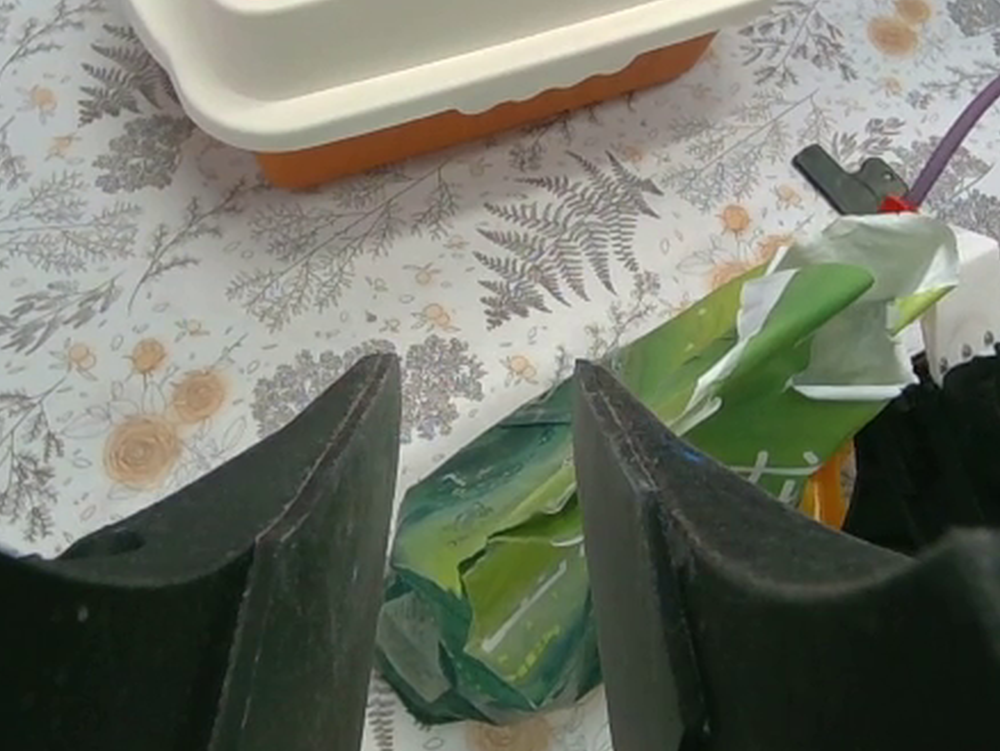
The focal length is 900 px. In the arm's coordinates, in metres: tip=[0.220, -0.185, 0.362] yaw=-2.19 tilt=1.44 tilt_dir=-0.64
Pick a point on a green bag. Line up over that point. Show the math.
Green bag: at (729, 380)
Where the gripper would land: (430, 584)
Gap right in the picture ≈ 0.071 m
Gap up in the picture ≈ 0.036 m
Picture right, in the arm's axes = (cos(yaw), sin(yaw)) = (cos(-2.19), sin(-2.19)) = (-0.580, -0.814)
Picture up, in the arm's axes = (-sin(yaw), cos(yaw)) = (0.814, -0.580)
Move = gap right × picture right + gap up × picture up = 0.071 × (-0.580, -0.814) + 0.036 × (0.814, -0.580) = (-0.012, -0.079) m
Goal = tip + move = (0.220, -0.185) + (-0.012, -0.079) = (0.208, -0.264) m
Distance to move = √((-0.012)² + (-0.079)²) = 0.080 m
Lined up to begin with (within 0.02 m)? 0.080 ≥ 0.02, so no
